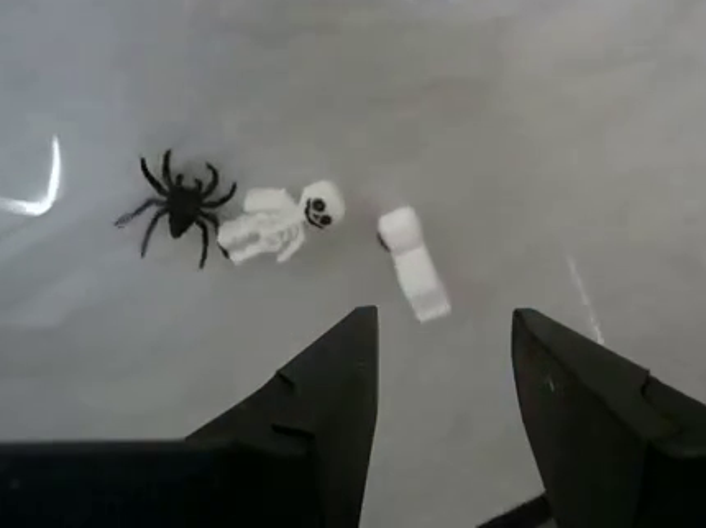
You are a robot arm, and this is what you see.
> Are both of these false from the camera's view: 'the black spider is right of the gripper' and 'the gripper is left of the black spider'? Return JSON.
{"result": "yes"}
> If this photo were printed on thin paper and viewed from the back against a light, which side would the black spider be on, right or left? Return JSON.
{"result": "right"}
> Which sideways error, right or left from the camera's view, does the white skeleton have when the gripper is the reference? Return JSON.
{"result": "left"}
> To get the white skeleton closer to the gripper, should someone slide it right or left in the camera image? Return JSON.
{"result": "right"}
